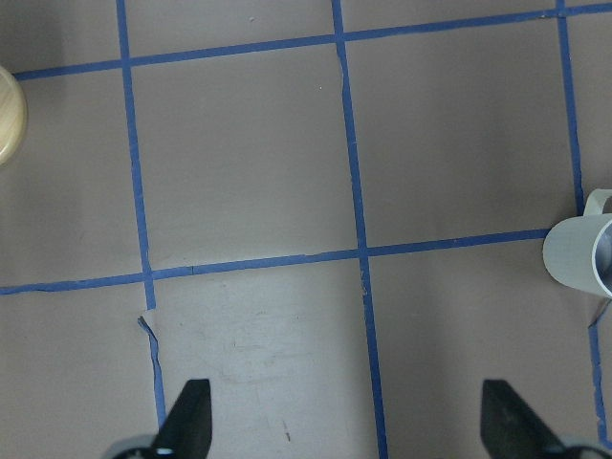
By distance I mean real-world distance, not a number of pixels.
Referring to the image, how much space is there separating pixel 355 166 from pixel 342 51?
0.128 m

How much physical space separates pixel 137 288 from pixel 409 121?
1.158 ft

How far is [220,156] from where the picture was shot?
49.1 centimetres

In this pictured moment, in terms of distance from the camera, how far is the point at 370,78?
0.488 meters

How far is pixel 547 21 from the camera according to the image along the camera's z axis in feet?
1.587

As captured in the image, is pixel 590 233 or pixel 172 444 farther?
pixel 590 233

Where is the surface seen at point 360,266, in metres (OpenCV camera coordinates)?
(0.058, 0.039, 0.488)

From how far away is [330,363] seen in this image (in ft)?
1.604

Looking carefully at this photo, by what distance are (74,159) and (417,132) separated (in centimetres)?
38.2

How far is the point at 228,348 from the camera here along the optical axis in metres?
0.491

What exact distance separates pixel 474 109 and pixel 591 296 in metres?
0.242

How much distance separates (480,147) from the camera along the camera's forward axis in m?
0.486

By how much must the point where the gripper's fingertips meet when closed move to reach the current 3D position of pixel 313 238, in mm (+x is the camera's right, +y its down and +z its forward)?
(-7, -49, 329)

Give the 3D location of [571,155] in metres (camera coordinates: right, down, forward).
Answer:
(0.288, -0.083, 0.485)

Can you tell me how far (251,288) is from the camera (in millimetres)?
491

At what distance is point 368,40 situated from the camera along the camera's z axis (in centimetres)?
48.8

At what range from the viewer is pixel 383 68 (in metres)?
0.487

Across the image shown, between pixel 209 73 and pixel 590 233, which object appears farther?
pixel 209 73

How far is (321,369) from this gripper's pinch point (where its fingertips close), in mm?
342

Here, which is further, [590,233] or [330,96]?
[330,96]

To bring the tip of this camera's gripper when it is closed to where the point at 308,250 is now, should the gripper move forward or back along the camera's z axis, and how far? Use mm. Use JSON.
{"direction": "forward", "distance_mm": 329}

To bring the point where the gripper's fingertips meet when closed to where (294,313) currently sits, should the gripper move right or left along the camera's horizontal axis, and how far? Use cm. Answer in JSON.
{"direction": "left", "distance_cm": 2.8}

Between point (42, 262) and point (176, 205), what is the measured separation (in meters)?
0.164

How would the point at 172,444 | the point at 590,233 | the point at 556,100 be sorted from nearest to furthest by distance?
the point at 172,444 < the point at 590,233 < the point at 556,100

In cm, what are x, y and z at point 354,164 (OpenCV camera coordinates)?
(5.0, -7.3, 48.8)

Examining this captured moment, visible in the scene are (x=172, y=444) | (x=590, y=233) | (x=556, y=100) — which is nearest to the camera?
(x=172, y=444)

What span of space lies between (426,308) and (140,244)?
324mm
